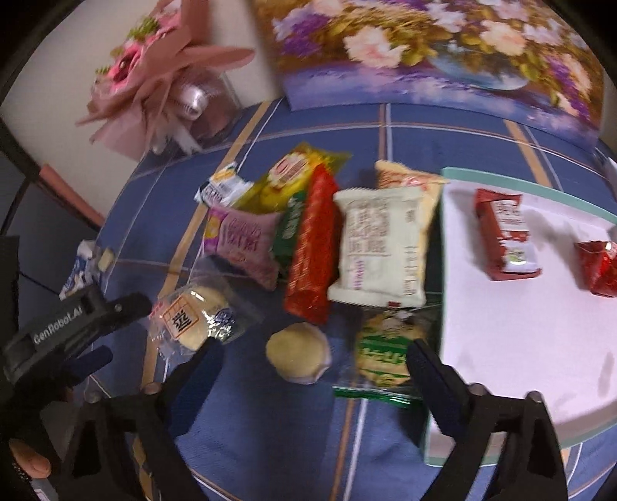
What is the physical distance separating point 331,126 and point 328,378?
29.9 centimetres

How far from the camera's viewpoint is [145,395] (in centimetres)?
5.8

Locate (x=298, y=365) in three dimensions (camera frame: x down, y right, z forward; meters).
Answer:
(0.060, -0.009, 0.141)

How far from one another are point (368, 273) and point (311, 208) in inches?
2.30

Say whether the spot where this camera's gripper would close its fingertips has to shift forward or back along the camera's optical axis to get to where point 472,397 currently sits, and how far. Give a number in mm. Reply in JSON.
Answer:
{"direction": "back", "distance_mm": 71}

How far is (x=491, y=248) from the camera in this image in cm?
14.1

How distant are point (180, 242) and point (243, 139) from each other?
19.6cm

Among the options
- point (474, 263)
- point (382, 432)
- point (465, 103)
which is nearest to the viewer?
point (382, 432)

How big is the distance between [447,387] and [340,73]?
14.82 inches

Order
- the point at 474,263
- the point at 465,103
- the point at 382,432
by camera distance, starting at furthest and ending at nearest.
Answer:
the point at 465,103 → the point at 474,263 → the point at 382,432

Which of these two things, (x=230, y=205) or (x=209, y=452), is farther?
(x=230, y=205)

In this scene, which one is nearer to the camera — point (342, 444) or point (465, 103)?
point (342, 444)

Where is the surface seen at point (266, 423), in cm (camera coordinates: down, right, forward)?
(11.9, -3.5, 15.3)

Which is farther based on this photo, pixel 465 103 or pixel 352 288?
pixel 465 103

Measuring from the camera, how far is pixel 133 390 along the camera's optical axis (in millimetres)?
196

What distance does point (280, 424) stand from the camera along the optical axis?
15.1 cm

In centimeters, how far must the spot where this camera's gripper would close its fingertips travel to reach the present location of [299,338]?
2.1

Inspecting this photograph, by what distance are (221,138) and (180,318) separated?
0.338 meters

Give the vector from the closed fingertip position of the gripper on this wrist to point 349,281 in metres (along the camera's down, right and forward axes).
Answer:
(-0.029, 0.023, 0.020)

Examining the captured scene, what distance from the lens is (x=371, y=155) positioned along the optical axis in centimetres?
23.4

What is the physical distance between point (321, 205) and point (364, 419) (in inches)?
6.09

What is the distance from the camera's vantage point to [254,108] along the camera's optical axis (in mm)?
379

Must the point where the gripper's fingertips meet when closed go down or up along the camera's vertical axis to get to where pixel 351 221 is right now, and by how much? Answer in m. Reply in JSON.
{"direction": "up", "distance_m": 0.068}

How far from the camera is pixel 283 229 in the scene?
0.554ft

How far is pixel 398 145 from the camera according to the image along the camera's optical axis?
0.232 metres

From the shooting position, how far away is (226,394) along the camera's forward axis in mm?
171

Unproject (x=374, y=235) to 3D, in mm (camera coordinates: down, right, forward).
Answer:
(-22, 39, 143)
